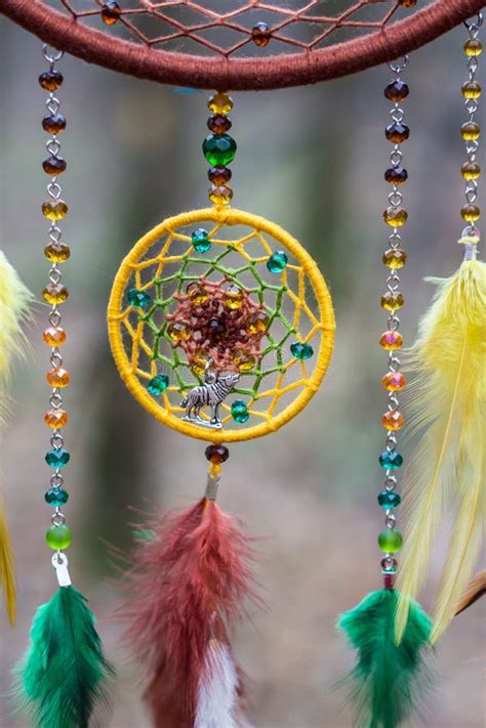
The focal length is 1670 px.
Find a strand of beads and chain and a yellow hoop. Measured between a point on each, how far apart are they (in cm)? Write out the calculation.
Strand of beads and chain: pixel (395, 335), depth: about 51.4 cm
Yellow hoop: pixel (309, 271), depth: about 50.4 cm
Offset in the image plane: about 3.3 cm
Depth offset = 51.4 - 50.4 = 1.0 cm
Distance = sqrt(offset in the image plane^2 + depth offset^2) = sqrt(3.3^2 + 1.0^2) = 3.4 cm
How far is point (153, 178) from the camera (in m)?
0.67
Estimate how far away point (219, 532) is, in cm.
51.8
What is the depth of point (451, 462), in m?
0.52
